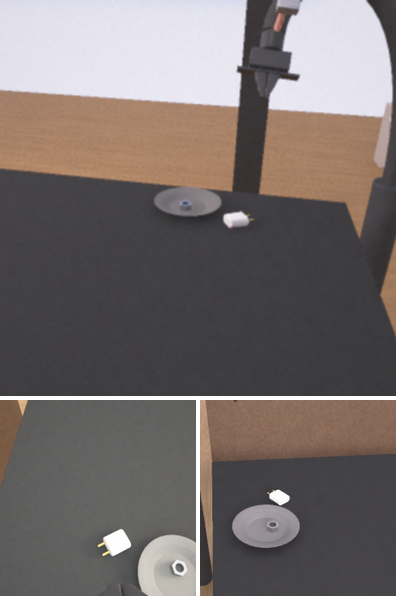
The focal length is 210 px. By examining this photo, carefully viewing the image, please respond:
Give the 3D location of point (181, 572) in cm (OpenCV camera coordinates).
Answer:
(15.7, 13.9, 39.8)

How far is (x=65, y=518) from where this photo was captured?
17.34 inches

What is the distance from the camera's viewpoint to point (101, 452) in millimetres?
526

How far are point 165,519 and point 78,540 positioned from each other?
19.1 centimetres

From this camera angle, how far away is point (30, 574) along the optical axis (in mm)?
387

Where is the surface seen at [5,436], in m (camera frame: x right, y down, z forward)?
(-0.472, -0.316, 1.088)

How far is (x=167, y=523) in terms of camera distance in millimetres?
454

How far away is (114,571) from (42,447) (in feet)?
1.088

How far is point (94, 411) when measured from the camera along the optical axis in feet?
1.930

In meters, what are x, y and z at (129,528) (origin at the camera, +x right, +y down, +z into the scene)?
(0.067, 0.063, 0.442)

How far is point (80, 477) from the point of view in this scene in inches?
19.27

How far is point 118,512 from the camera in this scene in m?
0.456

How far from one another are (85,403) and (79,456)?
0.622 ft

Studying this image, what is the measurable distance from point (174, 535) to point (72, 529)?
207 mm

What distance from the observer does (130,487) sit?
487mm

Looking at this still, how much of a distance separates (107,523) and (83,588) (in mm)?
133

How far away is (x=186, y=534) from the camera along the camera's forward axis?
446 millimetres
